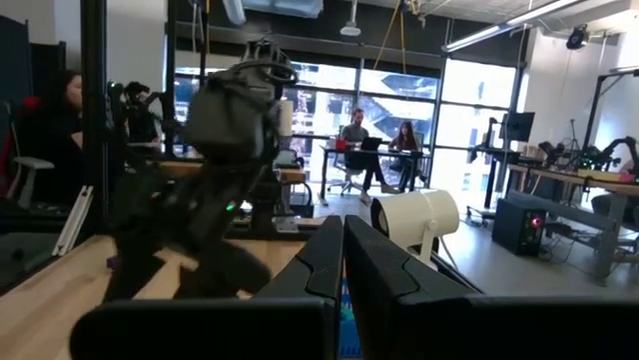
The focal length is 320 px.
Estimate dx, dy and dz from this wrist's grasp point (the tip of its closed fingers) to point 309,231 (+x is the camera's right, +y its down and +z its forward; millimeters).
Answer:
(-33, 115, 696)

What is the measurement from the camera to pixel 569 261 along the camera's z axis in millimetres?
2919

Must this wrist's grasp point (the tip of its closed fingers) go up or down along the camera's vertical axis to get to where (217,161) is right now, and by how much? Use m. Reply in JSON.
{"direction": "up", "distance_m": 0.031}

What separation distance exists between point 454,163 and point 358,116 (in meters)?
1.533

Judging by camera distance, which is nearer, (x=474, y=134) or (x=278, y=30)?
(x=278, y=30)

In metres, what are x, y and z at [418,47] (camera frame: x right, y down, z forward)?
(1.361, -1.750, 4.378)

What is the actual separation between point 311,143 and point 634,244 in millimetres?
3457

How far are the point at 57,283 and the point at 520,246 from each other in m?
3.476

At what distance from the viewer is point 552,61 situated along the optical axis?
4.160 meters

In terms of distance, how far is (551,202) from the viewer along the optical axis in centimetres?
302.9

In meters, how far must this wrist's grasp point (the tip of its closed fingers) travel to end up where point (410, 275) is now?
0.045

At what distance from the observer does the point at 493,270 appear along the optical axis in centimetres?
266.1

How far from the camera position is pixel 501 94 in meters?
4.509

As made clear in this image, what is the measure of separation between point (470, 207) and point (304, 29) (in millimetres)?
3020

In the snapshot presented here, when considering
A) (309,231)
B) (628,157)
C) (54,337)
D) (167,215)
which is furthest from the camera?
(628,157)

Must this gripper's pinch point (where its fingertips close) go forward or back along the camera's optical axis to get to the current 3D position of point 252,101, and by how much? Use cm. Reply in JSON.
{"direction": "forward", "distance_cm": 16.1}

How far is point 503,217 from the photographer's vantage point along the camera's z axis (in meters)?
3.251

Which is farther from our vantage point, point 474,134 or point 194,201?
point 474,134

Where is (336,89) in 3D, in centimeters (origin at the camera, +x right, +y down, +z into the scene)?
(25.3, -118.0, 439.1)

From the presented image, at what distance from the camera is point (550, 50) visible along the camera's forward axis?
4.162 m

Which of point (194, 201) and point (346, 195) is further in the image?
point (346, 195)

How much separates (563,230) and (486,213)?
72.2cm

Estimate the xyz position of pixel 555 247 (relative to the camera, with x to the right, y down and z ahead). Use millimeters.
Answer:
(2285, 677, 3096)

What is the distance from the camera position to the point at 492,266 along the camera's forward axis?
275.1 centimetres

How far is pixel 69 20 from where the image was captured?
3105mm

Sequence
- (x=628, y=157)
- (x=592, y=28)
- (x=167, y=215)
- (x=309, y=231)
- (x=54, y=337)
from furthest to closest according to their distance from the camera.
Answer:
(x=592, y=28) > (x=628, y=157) > (x=309, y=231) > (x=54, y=337) > (x=167, y=215)

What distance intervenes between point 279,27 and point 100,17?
3886mm
